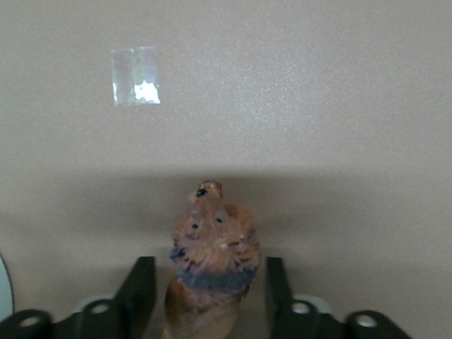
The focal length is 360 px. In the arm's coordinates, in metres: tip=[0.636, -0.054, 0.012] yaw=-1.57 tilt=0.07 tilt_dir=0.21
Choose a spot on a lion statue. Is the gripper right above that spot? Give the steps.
Lion statue: at (210, 247)
Going straight down, the gripper lands at: (209, 277)
Offset right in the picture ≈ 0.005 m
Offset up in the picture ≈ 0.029 m
Picture right, in the arm's axes = (cos(yaw), sin(yaw)) = (cos(-1.57), sin(-1.57)) = (0.001, -1.000)
Picture up, in the arm's axes = (-sin(yaw), cos(yaw)) = (1.000, 0.001)
Move = offset right × picture right + offset up × picture up = 0.005 × (0.001, -1.000) + 0.029 × (1.000, 0.001) = (0.029, -0.005) m
New position = tip + move = (0.636, -0.054) + (0.029, -0.005) = (0.665, -0.059) m
Length of the move = √(0.029² + (-0.005)²) = 0.029 m
Lined up (within 0.02 m)? 0.029 ≥ 0.02, so no
